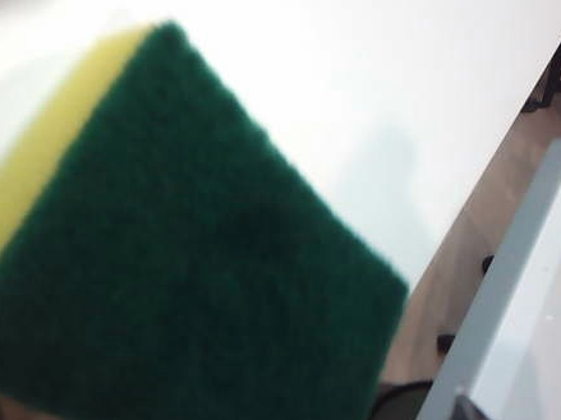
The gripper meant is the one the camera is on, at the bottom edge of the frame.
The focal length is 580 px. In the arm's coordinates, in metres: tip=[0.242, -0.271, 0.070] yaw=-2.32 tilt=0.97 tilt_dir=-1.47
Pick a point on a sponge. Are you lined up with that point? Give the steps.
Sponge: pixel (146, 281)
Spot straight below the gripper: (162, 398)
Error right in the picture ≈ -0.007 m
Error up in the picture ≈ 0.021 m
Picture right, in the arm's axes = (cos(yaw), sin(yaw)) = (cos(-2.32), sin(-2.32)) = (-0.681, -0.732)
Picture up, in the arm's axes = (-sin(yaw), cos(yaw)) = (0.732, -0.681)
Move = error right × picture right + error up × picture up = -0.007 × (-0.681, -0.732) + 0.021 × (0.732, -0.681) = (0.020, -0.009) m
New position = tip + move = (0.242, -0.271) + (0.020, -0.009) = (0.262, -0.280) m
Length of the move = √(0.020² + (-0.009)²) = 0.022 m
Lined up (within 0.02 m)? 0.022 ≥ 0.02, so no
